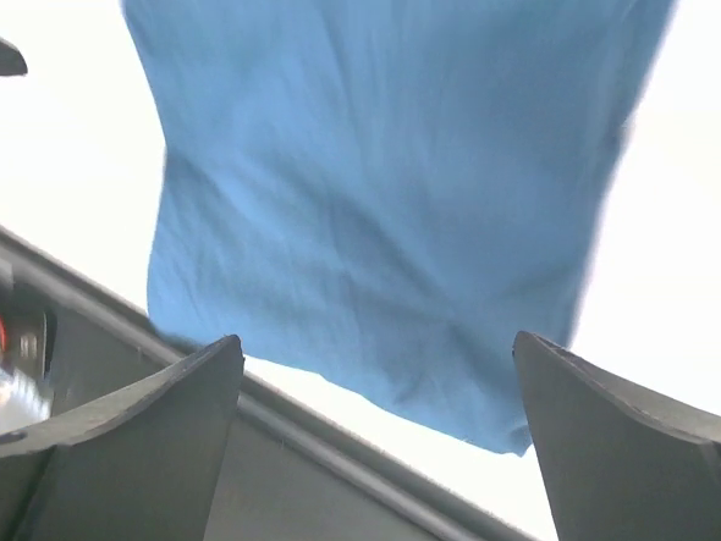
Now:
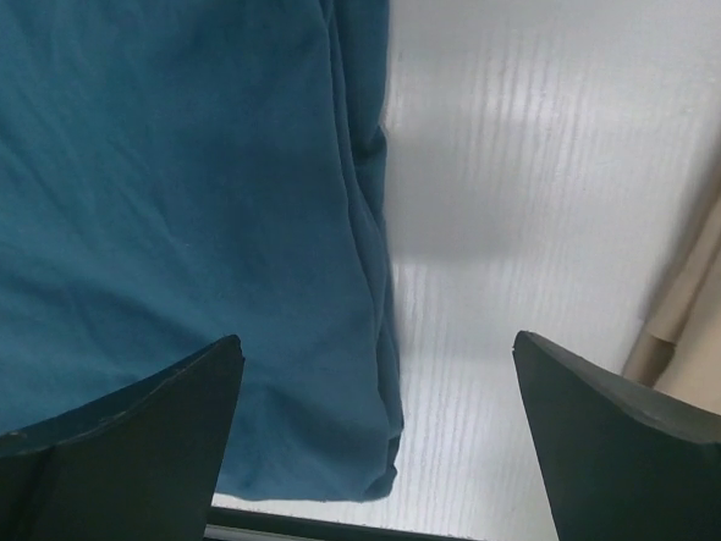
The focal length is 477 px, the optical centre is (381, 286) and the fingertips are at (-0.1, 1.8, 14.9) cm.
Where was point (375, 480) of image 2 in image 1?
[518, 428]
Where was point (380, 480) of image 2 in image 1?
[522, 429]
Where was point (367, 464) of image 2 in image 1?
[517, 409]
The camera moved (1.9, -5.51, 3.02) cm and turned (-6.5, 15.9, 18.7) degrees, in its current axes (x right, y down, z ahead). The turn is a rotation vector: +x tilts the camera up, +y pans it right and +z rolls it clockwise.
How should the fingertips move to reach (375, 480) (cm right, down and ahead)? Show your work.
In image 1: (518, 428)
Lens distortion: small
Corrected for the turn = (518, 428) rotated by (6.5, -15.9, -18.7) degrees = (409, 339)
Shift in y = 339 - 480 = -141 px
Pixels from centre = 339 - 286 = 53 px
Depth = (focal length * move down - pixels from centre * move ahead) / shift = (477 * (-5.51) - 53 * 3.02) / (-141) = (-2628.27 - 160.06) / (-141) = -2788.33 / (-141) = 19.8 cm
Right of the camera = (x - centre x) * depth / focal length = (375 - 381) * 19.8 / 477 = -0.2 cm
Down from the camera = (y - centre y) * depth / focal length = (480 - 286) * 19.8 / 477 = 8.1 cm
Offset = (right, down, depth) - fingertips = (-0.2, 8.1, 19.8) - (-0.1, 1.8, 14.9) = (-0.1, 6.3, 4.9) cm
Is that point where the fingertips would close? no
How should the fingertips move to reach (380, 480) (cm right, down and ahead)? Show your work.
In image 1: (522, 429)
Lens distortion: small
Corrected for the turn = (522, 429) rotated by (6.5, -15.9, -18.7) degrees = (413, 339)
Shift in y = 339 - 480 = -141 px
Pixels from centre = 339 - 286 = 53 px
Depth = (focal length * move down - pixels from centre * move ahead) / shift = (477 * (-5.51) - 53 * 3.02) / (-141) = (-2628.27 - 160.06) / (-141) = -2788.33 / (-141) = 19.8 cm
Right of the camera = (x - centre x) * depth / focal length = (380 - 381) * 19.8 / 477 = 0.0 cm
Down from the camera = (y - centre y) * depth / focal length = (480 - 286) * 19.8 / 477 = 8.1 cm
Offset = (right, down, depth) - fingertips = (0.0, 8.1, 19.8) - (-0.1, 1.8, 14.9) = (0.1, 6.3, 4.9) cm
Is that point where the fingertips would close? no
